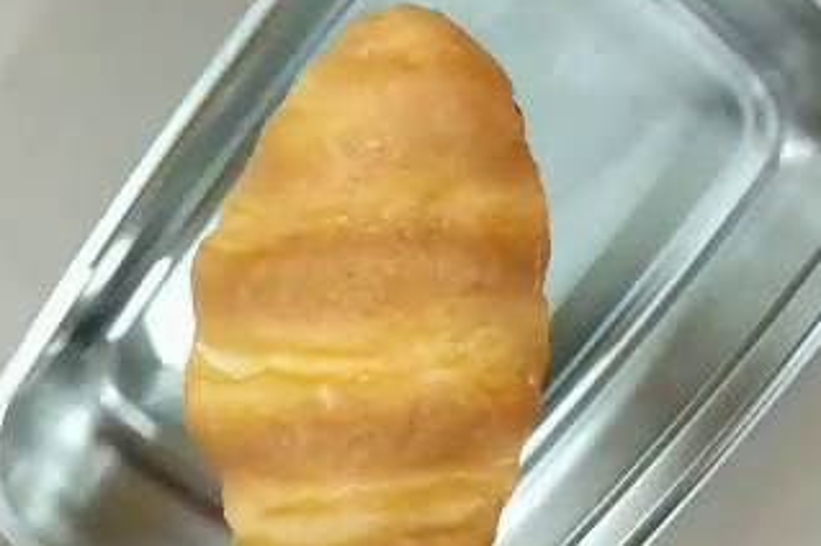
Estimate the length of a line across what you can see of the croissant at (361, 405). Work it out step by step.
Real span ≈ 4.2 cm
Opposite edges: (187, 396), (536, 415)
Span in pixels = √((536 - 187)² + (415 - 396)²) = 350 px
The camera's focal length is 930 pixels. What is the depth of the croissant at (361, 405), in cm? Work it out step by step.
Depth = focal length × real span / span in pixels = 930 × 4.2 / 350 = 11.2 cm
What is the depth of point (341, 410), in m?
0.102
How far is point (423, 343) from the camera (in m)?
0.103
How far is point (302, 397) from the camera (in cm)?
10.3
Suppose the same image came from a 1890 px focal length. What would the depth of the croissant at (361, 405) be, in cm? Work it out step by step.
Depth = focal length × real span / span in pixels = 1890 × 4.2 / 350 = 22.7 cm
